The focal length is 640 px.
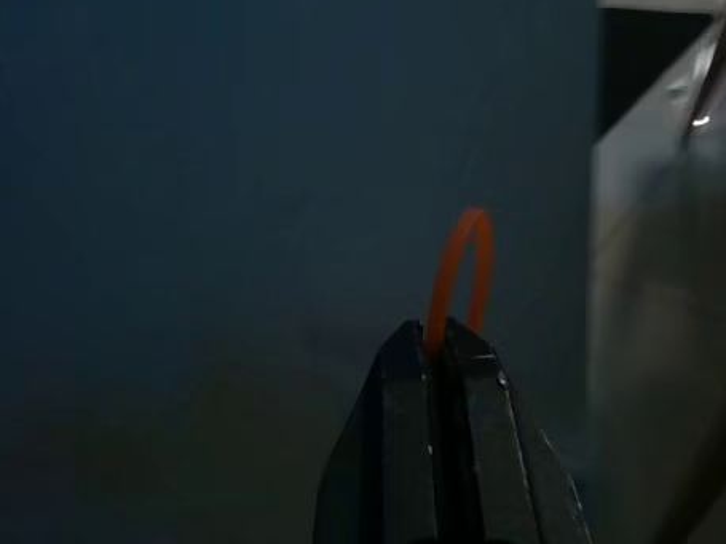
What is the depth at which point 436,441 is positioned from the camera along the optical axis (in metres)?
0.08

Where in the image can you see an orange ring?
[461, 272]

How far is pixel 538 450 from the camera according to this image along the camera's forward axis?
0.254 feet

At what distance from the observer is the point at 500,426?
7.8cm

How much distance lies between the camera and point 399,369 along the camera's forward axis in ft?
0.29

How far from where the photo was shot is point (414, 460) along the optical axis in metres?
0.07
